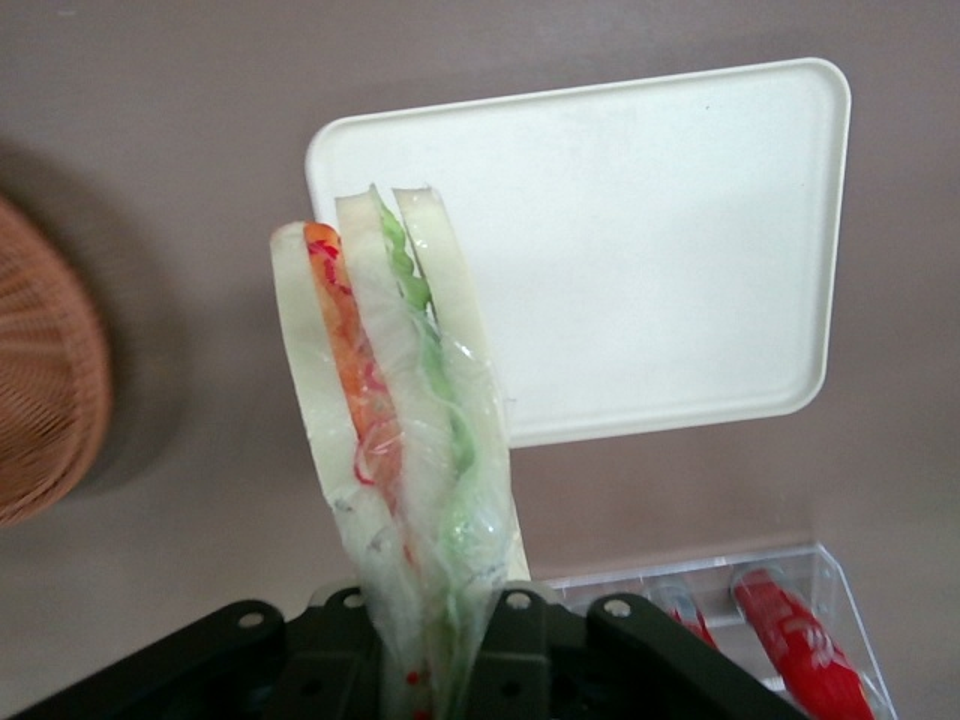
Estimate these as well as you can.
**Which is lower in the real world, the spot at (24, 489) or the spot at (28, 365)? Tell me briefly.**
The spot at (28, 365) is lower.

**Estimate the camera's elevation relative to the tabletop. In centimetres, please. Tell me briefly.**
It's 44 cm up.

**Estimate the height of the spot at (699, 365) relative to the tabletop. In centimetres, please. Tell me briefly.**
It's 0 cm up.

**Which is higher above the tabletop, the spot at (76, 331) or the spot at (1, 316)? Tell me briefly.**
It's the spot at (76, 331).

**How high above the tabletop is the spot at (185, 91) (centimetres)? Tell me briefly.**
Its height is 0 cm.

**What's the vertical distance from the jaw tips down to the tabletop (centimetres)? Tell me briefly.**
I'd estimate 30 cm.

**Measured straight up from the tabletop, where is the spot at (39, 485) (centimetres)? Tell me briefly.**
Its height is 5 cm.

